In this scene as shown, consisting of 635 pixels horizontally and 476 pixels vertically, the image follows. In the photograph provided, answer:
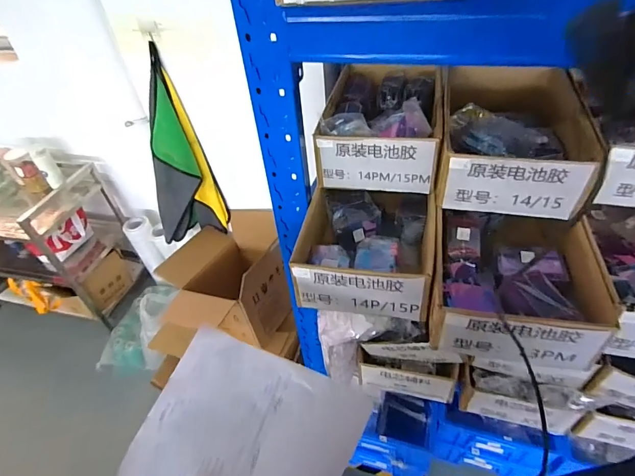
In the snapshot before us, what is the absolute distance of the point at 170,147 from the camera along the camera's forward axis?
116.7 cm

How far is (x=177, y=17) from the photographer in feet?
3.88

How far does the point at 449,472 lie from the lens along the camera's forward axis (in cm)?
124.7

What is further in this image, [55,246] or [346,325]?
[55,246]

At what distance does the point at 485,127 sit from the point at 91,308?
1.83 m

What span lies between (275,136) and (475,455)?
3.508ft

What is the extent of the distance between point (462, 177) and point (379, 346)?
41.9cm

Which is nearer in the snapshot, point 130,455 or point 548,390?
point 130,455

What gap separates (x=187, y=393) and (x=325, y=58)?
0.47 m

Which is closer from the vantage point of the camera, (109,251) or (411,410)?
(411,410)

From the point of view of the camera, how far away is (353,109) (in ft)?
2.63

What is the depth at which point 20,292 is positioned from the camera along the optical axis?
1757 mm

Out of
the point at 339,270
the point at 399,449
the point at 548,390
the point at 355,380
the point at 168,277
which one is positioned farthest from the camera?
the point at 168,277

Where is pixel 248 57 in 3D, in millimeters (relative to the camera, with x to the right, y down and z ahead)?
(-99, -258, 545)

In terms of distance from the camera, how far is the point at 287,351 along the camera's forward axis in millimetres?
1221

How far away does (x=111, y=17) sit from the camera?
1.06 metres

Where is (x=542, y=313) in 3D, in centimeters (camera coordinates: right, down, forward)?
(30.8, 10.3, 52.1)

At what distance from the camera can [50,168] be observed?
160.5 cm

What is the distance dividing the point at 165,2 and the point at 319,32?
2.932 feet

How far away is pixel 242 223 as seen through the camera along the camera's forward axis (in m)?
1.44

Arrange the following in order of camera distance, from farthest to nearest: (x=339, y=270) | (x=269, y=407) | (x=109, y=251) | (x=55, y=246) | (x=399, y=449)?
(x=109, y=251), (x=55, y=246), (x=399, y=449), (x=339, y=270), (x=269, y=407)

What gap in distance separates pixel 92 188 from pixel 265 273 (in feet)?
3.31

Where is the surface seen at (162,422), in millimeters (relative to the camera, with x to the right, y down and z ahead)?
(-176, 210, 433)
